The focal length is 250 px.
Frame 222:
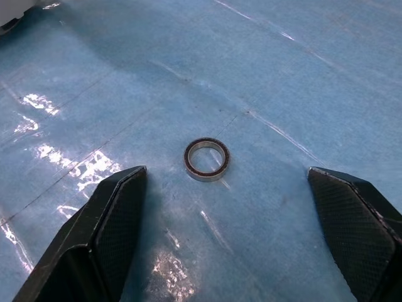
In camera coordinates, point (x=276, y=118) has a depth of 12.6 cm.
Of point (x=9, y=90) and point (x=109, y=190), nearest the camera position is point (x=109, y=190).
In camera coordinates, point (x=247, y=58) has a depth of 15.0 cm.
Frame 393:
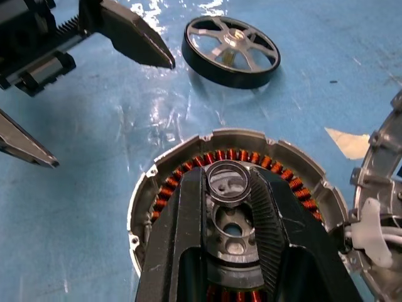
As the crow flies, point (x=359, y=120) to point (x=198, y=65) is 12.8 cm.
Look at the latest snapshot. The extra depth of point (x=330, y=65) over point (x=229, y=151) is 8.7 cm.
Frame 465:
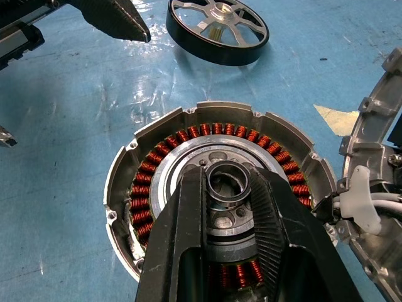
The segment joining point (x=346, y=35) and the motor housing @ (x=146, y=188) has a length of 23.2 cm.
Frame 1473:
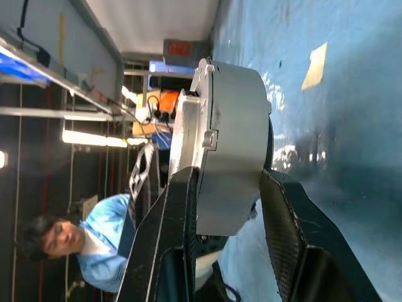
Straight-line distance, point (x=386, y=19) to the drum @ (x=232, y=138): 8.7 cm.
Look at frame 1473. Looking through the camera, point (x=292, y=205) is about 7.1 cm away.
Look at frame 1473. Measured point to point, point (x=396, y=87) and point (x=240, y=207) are 7.9 cm apart.
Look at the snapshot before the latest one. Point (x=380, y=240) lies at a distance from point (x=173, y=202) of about 6.3 cm.
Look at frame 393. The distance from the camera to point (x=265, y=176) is 8.9 cm.
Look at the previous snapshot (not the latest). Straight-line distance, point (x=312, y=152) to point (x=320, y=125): 6.1 cm.
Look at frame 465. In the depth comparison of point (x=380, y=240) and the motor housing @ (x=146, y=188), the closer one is point (x=380, y=240).
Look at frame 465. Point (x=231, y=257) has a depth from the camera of 8.7 cm.
